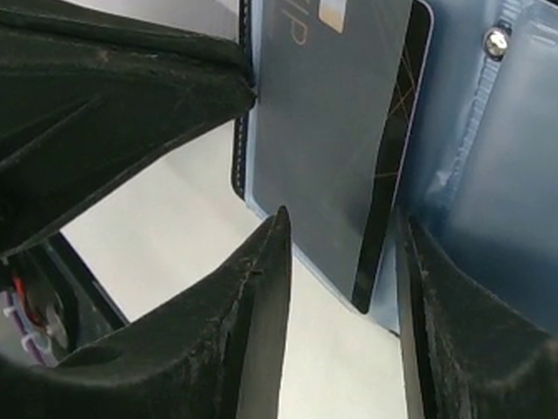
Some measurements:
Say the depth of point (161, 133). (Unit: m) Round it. Roughly 0.18 meters.
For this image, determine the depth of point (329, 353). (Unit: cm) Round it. Close to 21 centimeters.
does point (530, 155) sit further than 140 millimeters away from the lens Nope.
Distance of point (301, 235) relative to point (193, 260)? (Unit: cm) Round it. About 10 centimeters apart.
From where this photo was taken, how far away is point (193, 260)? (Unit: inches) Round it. It's about 11 inches away.
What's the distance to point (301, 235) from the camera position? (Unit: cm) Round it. Its depth is about 18 centimeters.
